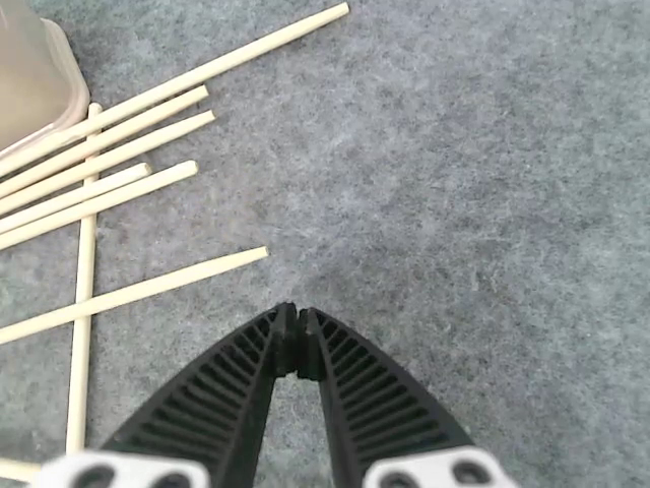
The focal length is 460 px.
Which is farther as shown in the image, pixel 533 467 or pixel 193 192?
pixel 193 192

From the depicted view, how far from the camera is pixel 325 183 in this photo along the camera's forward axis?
6.86 inches

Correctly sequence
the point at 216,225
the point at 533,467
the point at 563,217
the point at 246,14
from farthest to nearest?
the point at 246,14 → the point at 216,225 → the point at 563,217 → the point at 533,467

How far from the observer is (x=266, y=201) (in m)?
0.176

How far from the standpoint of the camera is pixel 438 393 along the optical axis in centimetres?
14.6

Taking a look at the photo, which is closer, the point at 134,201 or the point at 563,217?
the point at 563,217

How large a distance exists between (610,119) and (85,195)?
0.655 ft

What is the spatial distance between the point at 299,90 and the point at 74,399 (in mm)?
143

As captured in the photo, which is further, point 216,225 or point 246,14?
point 246,14

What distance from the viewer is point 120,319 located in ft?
0.565

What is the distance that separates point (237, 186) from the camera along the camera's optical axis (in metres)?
0.180

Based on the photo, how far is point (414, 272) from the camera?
159 mm

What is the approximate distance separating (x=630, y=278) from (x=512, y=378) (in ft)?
0.164

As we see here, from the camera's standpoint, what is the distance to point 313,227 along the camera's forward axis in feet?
0.558

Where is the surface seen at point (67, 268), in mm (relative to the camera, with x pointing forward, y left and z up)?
(183, 106, -10)

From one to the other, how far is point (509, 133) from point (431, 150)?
0.029 metres

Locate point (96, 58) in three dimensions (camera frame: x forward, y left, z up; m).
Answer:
(0.214, 0.111, 0.087)

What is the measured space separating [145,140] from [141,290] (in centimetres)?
6.2

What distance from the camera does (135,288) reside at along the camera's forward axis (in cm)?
17.1

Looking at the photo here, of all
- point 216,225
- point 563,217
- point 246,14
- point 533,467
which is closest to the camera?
point 533,467

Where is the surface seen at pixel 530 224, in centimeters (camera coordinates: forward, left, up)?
(15.7, -6.7, 0.7)

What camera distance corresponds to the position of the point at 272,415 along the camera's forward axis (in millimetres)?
152

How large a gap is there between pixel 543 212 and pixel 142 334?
0.149 meters
